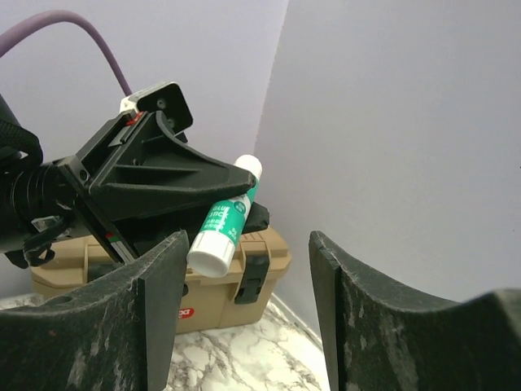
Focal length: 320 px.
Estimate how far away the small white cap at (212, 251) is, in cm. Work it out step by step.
True span ~ 2.0 cm
Opposite edges: (202, 274), (221, 234)
Apparent span = sqrt((221 - 202)**2 + (274 - 234)**2) = 44 px
Distance from the camera = focal length * true span / apparent span = 320 * 2.0 / 44 = 14.5 cm
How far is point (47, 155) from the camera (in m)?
0.594
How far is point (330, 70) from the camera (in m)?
0.687
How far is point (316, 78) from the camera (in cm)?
71.7
